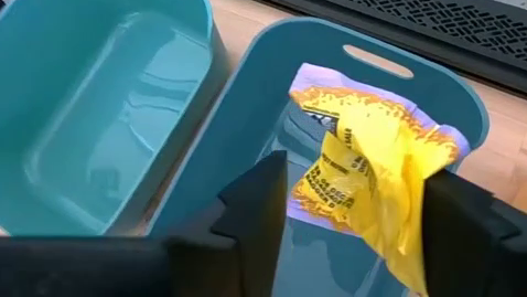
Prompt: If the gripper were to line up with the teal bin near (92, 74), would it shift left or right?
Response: left

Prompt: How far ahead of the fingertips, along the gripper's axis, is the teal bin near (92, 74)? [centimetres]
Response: ~20.5 cm

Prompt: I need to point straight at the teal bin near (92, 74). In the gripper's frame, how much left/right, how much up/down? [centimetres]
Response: left by 20.4 cm, down by 3.2 cm

